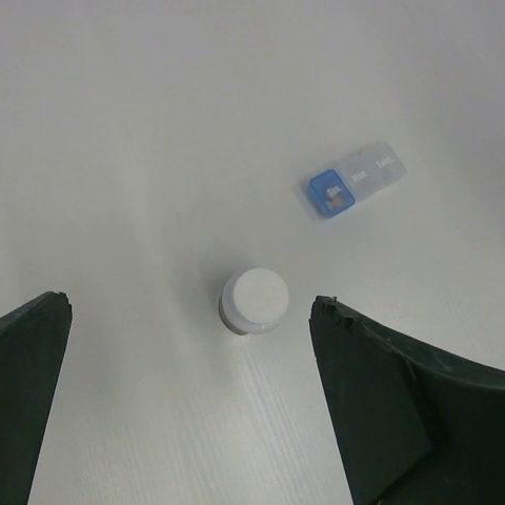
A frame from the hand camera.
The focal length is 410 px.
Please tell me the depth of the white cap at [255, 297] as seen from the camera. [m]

It's 0.282 meters away.

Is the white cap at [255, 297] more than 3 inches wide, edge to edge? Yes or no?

no

